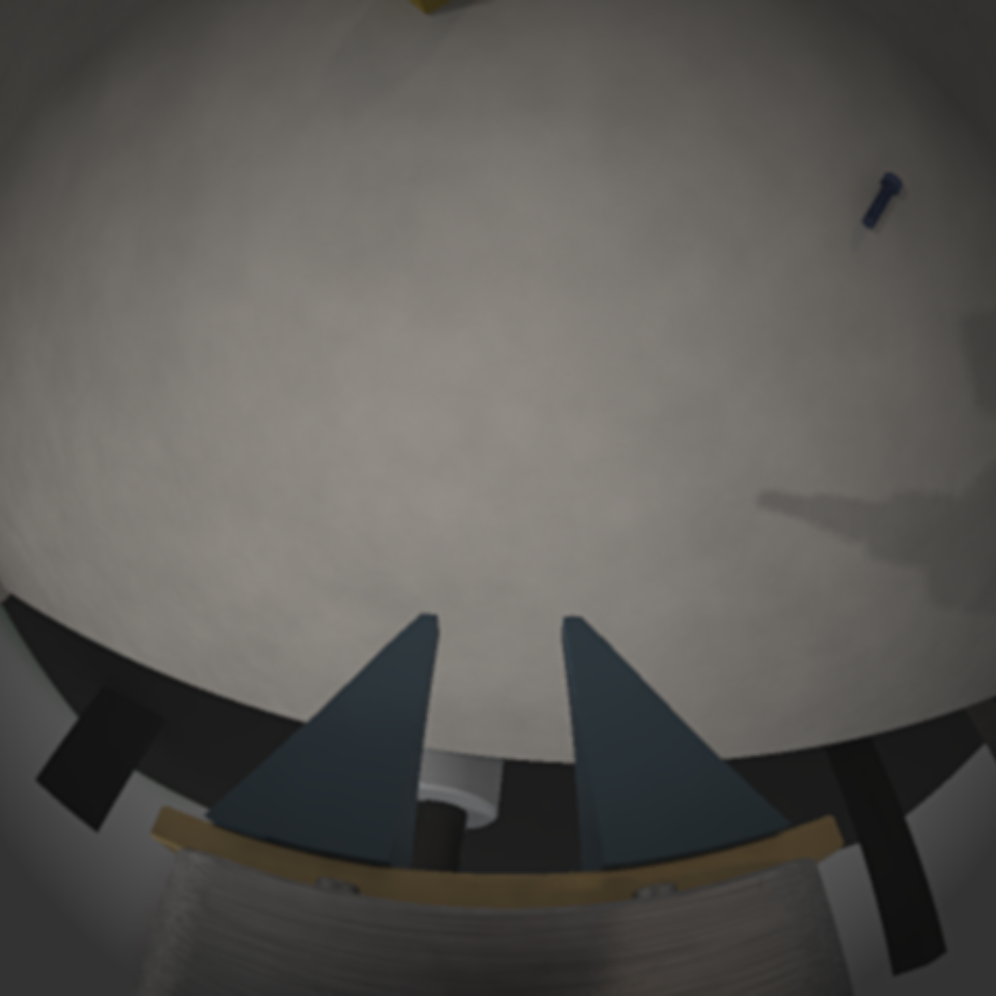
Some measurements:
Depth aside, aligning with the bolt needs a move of 14.7 cm right and 12.2 cm up.
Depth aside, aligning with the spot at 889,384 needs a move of 16.8 cm right and 4.5 cm up.
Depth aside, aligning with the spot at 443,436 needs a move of 2.3 cm left and 0.6 cm up.
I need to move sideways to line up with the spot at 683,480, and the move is 7.3 cm right.
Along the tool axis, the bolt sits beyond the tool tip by 7.4 cm.
